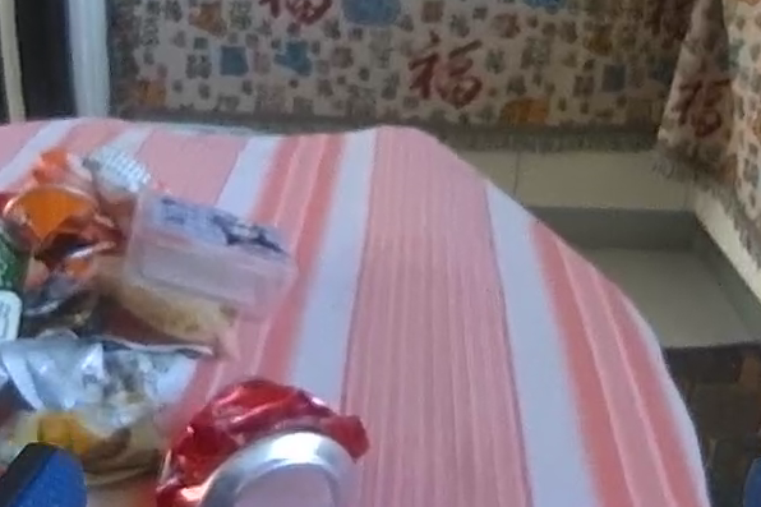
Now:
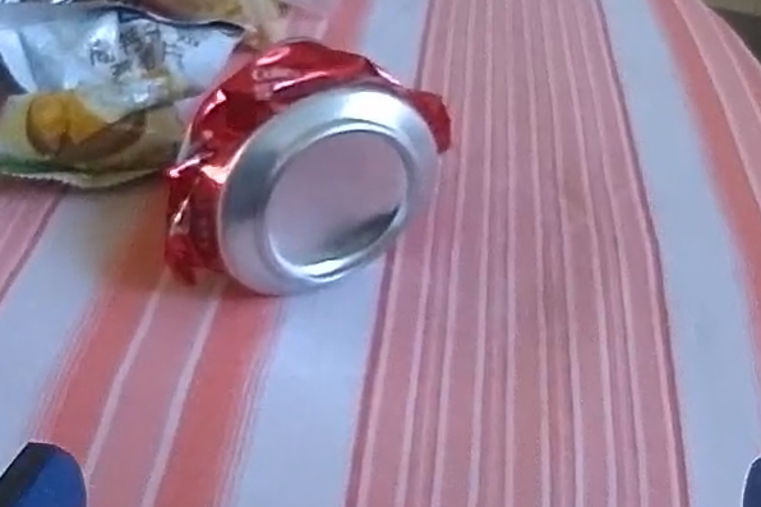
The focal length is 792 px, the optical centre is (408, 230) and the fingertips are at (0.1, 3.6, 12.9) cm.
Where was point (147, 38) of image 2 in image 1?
[127, 367]
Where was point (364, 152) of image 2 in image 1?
[299, 478]
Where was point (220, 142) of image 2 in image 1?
[192, 467]
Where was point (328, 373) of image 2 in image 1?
out of view
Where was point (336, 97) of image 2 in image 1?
[277, 439]
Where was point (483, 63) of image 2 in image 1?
[399, 356]
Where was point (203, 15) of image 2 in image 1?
[168, 331]
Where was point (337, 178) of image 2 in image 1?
[280, 495]
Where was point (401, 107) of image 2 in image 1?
[325, 441]
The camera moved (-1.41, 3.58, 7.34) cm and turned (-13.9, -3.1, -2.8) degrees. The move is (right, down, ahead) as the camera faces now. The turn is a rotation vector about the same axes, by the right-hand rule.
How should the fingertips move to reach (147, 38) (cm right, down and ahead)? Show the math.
Same point in image 1: (127, 367)
Lens distortion: too large to triangulate
Depth: about 23.4 cm
Right of the camera: about -8.2 cm
Down from the camera: about -6.0 cm
Offset = (right, down, depth) - fingertips = (-8.2, -6.0, 23.4) - (0.1, 3.6, 12.9) = (-8.3, -9.6, 10.5) cm
Would closing now pinch that exact spot? no
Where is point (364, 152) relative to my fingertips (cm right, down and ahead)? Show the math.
Same point in image 1: (299, 478)
Lens distortion: too large to triangulate
Depth: about 18.9 cm
Right of the camera = (x - centre x) * depth / focal length = (364 - 408) * 18.9 / 792 = -1.0 cm
Down from the camera = (y - centre y) * depth / focal length = (152 - 230) * 18.9 / 792 = -1.9 cm
Offset = (right, down, depth) - fingertips = (-1.0, -1.9, 18.9) - (0.1, 3.6, 12.9) = (-1.1, -5.5, 6.0) cm
Would closing now pinch that exact spot? no
